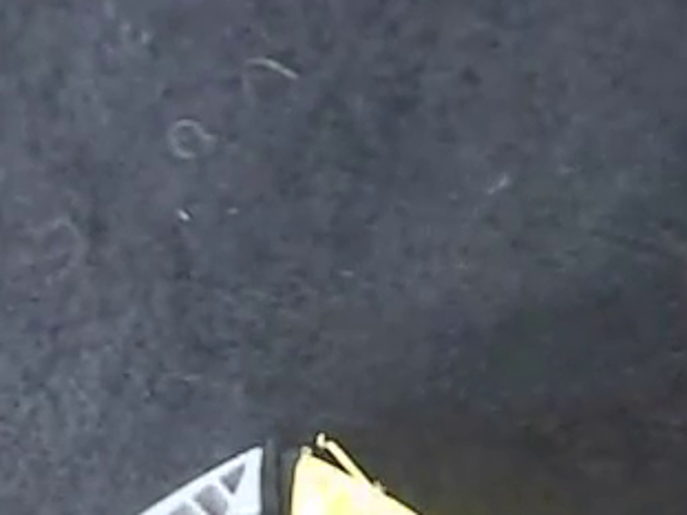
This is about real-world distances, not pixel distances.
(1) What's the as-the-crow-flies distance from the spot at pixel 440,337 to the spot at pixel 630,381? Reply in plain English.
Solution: A straight line from the spot at pixel 440,337 to the spot at pixel 630,381 would be 24 mm long.
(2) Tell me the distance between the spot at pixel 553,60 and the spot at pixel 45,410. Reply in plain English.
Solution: A string stretched from the spot at pixel 553,60 to the spot at pixel 45,410 would measure 74 mm.
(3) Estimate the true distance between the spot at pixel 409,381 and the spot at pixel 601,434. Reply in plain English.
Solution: In the real scene, the spot at pixel 409,381 and the spot at pixel 601,434 are separated by 25 mm, point to point.
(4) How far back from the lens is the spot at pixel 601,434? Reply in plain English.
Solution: The spot at pixel 601,434 is at a depth of 124 mm.
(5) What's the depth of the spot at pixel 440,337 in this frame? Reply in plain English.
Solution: From the lens, the spot at pixel 440,337 is about 121 mm away.
